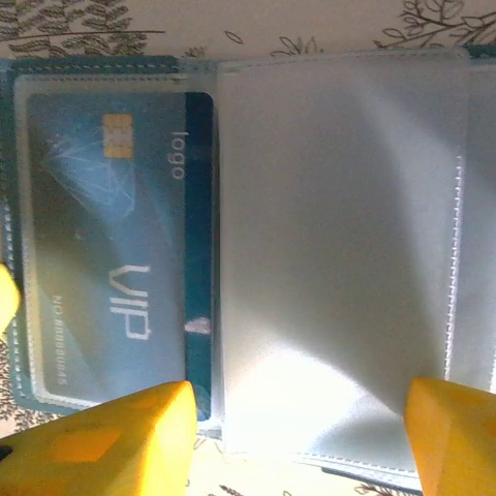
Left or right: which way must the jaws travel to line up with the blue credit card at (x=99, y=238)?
Left.

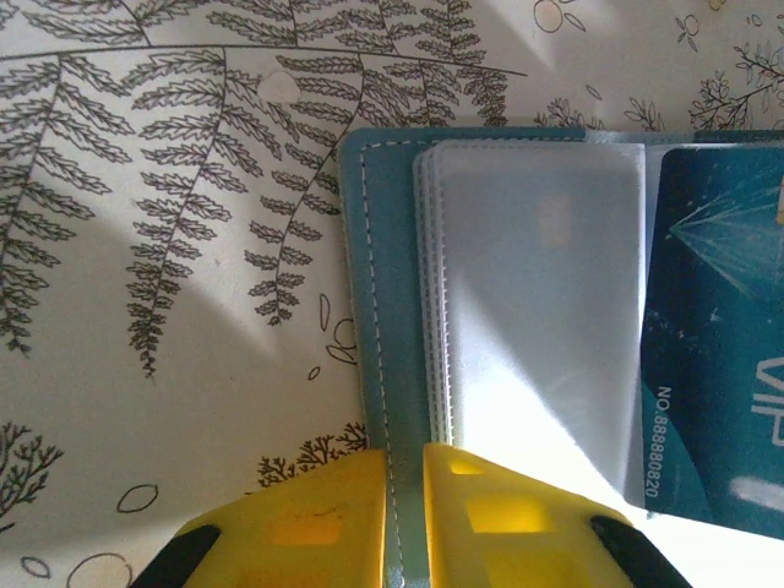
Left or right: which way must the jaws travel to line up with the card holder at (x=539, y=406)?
Right.

